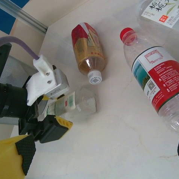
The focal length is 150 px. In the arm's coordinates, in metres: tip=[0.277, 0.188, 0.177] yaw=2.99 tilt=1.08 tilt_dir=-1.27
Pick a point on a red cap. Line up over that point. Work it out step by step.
Red cap: pixel (127, 34)
Going straight down, the gripper lands at: (178, 153)
Gap right in the picture: about -0.044 m
Gap up in the picture: about 0.220 m
Picture right, in the arm's axes = (cos(yaw), sin(yaw)) = (cos(2.99), sin(2.99)) = (-0.989, 0.151)
Picture up, in the arm's axes = (-sin(yaw), cos(yaw)) = (-0.151, -0.989)
Move = gap right * picture right + gap up * picture up = -0.044 * (-0.989, 0.151) + 0.220 * (-0.151, -0.989) = (0.010, -0.224) m
New position = tip + move = (0.277, 0.188) + (0.010, -0.224) = (0.287, -0.036) m
Distance to move = sqrt(0.010^2 + (-0.224)^2) = 0.224 m
Already lined up (within 0.02 m)? 0.224 >= 0.02, so no
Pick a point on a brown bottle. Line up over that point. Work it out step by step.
Brown bottle: pixel (87, 47)
Going straight down, the gripper lands at: (178, 153)
Gap right in the picture: about -0.140 m
Gap up in the picture: about 0.229 m
Picture right, in the arm's axes = (cos(yaw), sin(yaw)) = (cos(2.99), sin(2.99)) = (-0.989, 0.151)
Picture up, in the arm's axes = (-sin(yaw), cos(yaw)) = (-0.151, -0.989)
Move = gap right * picture right + gap up * picture up = -0.140 * (-0.989, 0.151) + 0.229 * (-0.151, -0.989) = (0.104, -0.248) m
New position = tip + move = (0.277, 0.188) + (0.104, -0.248) = (0.381, -0.060) m
Distance to move = sqrt(0.104^2 + (-0.248)^2) = 0.269 m
Already lined up (within 0.02 m)? 0.269 >= 0.02, so no
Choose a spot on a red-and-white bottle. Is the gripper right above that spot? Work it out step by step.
Red-and-white bottle: pixel (161, 80)
Going straight down, the gripper lands at: (178, 153)
Gap right in the picture: about 0.011 m, after correcting for the viewing angle (in raw pixels, the point is left of the landing spot)
Gap up in the picture: about 0.088 m
Picture right, in the arm's axes = (cos(yaw), sin(yaw)) = (cos(2.99), sin(2.99)) = (-0.989, 0.151)
Picture up, in the arm's axes = (-sin(yaw), cos(yaw)) = (-0.151, -0.989)
Move = gap right * picture right + gap up * picture up = 0.011 * (-0.989, 0.151) + 0.088 * (-0.151, -0.989) = (-0.024, -0.085) m
New position = tip + move = (0.277, 0.188) + (-0.024, -0.085) = (0.253, 0.103) m
Distance to move = sqrt((-0.024)^2 + (-0.085)^2) = 0.088 m
Lined up (within 0.02 m)? 0.088 >= 0.02, so no
